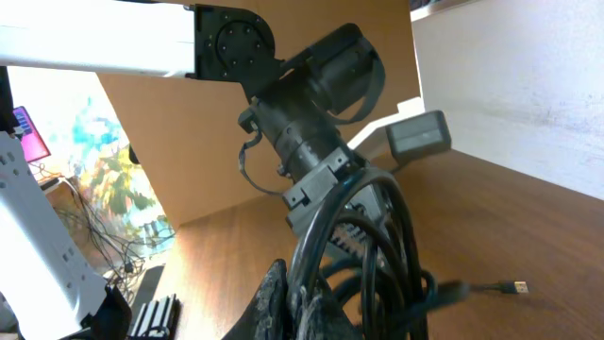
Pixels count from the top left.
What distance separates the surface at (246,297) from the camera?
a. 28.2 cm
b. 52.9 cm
b
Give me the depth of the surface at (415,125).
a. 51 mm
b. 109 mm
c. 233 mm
c
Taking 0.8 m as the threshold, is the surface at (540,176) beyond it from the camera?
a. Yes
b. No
b
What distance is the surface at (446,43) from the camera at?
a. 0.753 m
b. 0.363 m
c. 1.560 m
a
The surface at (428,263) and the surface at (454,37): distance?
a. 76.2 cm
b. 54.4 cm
b
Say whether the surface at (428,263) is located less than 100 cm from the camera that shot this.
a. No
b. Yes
b
